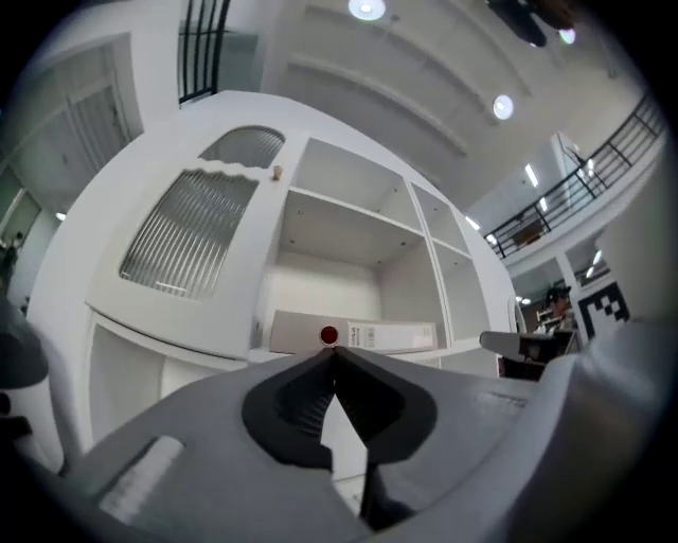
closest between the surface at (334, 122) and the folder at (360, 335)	folder at (360, 335)
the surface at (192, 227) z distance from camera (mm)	201
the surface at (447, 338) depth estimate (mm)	316
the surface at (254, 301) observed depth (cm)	19
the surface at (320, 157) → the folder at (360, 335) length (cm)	61
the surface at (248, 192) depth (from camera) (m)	0.26
